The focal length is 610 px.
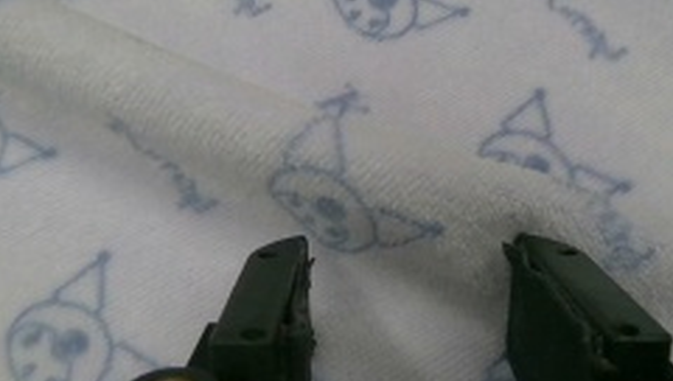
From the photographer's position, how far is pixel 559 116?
0.139m

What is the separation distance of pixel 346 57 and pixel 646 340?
0.343 ft

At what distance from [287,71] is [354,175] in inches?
2.10

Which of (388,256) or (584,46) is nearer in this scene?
(388,256)

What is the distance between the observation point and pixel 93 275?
11.9 centimetres

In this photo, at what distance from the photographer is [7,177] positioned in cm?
13.4

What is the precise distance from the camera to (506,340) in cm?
10.2

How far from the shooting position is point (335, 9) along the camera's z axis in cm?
15.9

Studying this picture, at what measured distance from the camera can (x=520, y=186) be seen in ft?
0.346

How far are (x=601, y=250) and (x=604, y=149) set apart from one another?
0.125ft

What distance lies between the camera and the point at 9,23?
0.127 m

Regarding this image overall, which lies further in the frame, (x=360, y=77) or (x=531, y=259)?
(x=360, y=77)

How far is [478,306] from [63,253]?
0.082m

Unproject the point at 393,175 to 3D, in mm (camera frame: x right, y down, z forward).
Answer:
(10, -3, 107)

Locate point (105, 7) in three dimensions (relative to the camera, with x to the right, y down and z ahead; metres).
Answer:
(-0.059, -0.047, 0.163)

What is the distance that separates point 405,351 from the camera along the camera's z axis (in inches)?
4.22

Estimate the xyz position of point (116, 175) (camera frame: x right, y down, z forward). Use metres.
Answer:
(-0.047, -0.003, 0.132)

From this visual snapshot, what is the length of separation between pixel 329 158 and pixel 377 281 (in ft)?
0.085

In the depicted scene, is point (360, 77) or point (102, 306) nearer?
point (102, 306)

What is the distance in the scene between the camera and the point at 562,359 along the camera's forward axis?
7.7cm

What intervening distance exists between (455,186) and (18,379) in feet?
0.281
